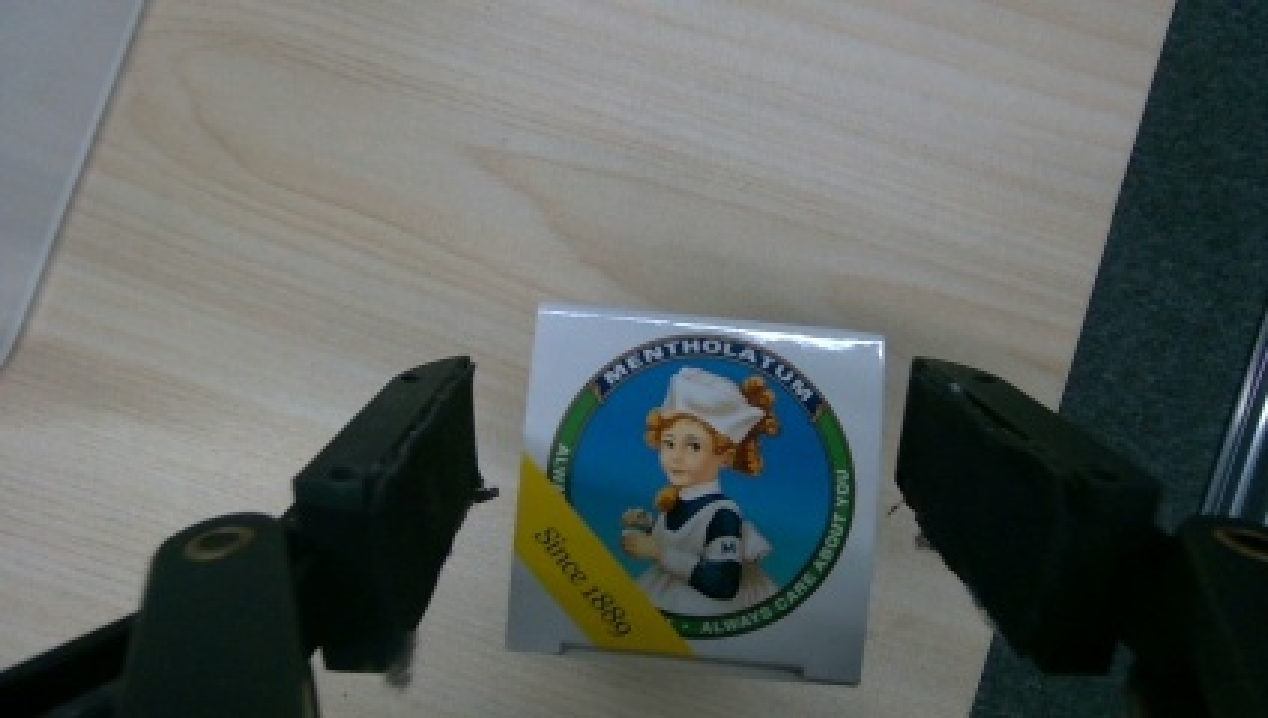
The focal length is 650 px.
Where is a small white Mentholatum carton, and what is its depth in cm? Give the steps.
Pixel: (701, 477)
Opposite edges: (520, 476), (875, 509)
Apparent span = sqrt((875 - 520)^2 + (509 - 476)^2) = 357 px
Actual span ≈ 4.5 cm
Distance from the camera = focal length * actual span / apparent span = 650 * 4.5 / 357 = 8.2 cm
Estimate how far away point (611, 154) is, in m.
0.149
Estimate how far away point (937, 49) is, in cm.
15.0
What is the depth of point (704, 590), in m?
0.081
